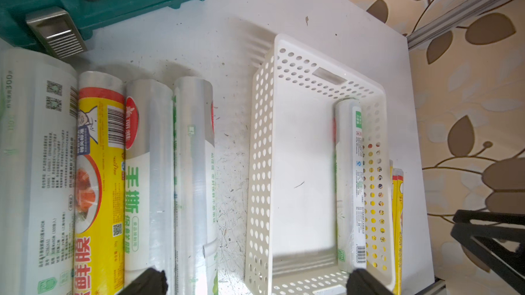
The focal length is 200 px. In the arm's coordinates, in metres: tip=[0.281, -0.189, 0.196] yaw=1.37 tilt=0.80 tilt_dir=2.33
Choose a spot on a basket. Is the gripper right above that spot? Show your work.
Basket: at (295, 279)
Where the gripper would land: (191, 234)
Gap right in the picture ≈ 0.163 m
Gap up in the picture ≈ -0.079 m
Picture right, in the arm's axes = (cos(yaw), sin(yaw)) = (cos(1.37), sin(1.37)) = (0.199, 0.980)
Picture up, in the arm's axes = (-sin(yaw), cos(yaw)) = (-0.980, 0.199)
Move = gap right · picture right + gap up · picture up = 0.163 · (0.199, 0.980) + (-0.079) · (-0.980, 0.199) = (0.110, 0.144) m
Goal = tip + move = (0.281, -0.189) + (0.110, 0.144) = (0.391, -0.045) m
Distance to move = √(0.110² + 0.144²) = 0.181 m
Lined up (within 0.02 m)? 0.181 ≥ 0.02, so no
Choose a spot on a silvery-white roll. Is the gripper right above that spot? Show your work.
Silvery-white roll: at (36, 152)
Where the gripper would land: (191, 234)
Gap right in the picture ≈ -0.129 m
Gap up in the picture ≈ 0.073 m
Picture right, in the arm's axes = (cos(yaw), sin(yaw)) = (cos(1.37), sin(1.37)) = (0.199, 0.980)
Picture up, in the arm's axes = (-sin(yaw), cos(yaw)) = (-0.980, 0.199)
Move = gap right · picture right + gap up · picture up = -0.129 · (0.199, 0.980) + 0.073 · (-0.980, 0.199) = (-0.097, -0.112) m
Goal = tip + move = (0.281, -0.189) + (-0.097, -0.112) = (0.184, -0.301) m
Distance to move = √((-0.097)² + (-0.112)²) = 0.148 m
Lined up (within 0.02 m)? 0.148 ≥ 0.02, so no
